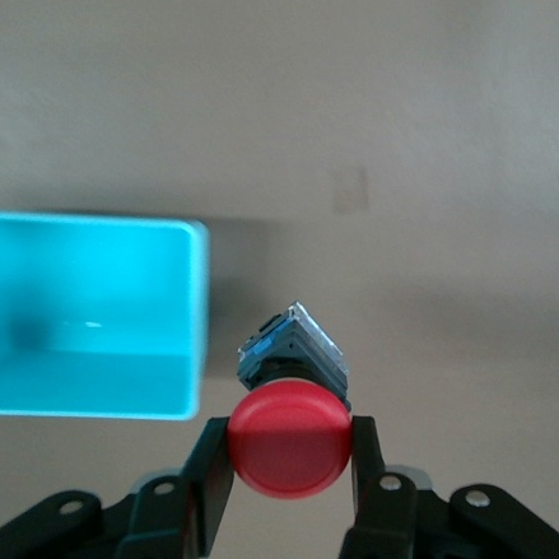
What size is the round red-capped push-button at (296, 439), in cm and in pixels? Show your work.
Physical size ≈ 3.6 cm
Edge pixels: (228, 439), (350, 439)
Size in pixels = 350 - 228 = 122 px
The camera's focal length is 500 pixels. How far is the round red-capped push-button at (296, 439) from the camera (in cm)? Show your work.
Depth = focal length * physical size / size in pixels = 500 * 3.6 / 122 = 14.8 cm
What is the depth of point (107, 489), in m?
0.347
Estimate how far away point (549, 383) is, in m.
0.354
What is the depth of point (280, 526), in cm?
36.1
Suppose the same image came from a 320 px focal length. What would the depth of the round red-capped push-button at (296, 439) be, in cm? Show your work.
Depth = focal length * physical size / size in pixels = 320 * 3.6 / 122 = 9.4 cm
